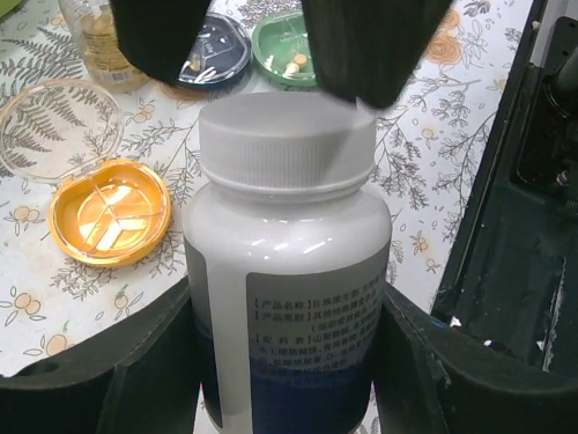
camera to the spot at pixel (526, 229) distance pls 0.323 metres
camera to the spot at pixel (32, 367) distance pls 0.076 metres
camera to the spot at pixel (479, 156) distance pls 0.347 metres
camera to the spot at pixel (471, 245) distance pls 0.314 metres
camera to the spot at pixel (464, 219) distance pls 0.322 metres
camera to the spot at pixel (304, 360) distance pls 0.101 metres
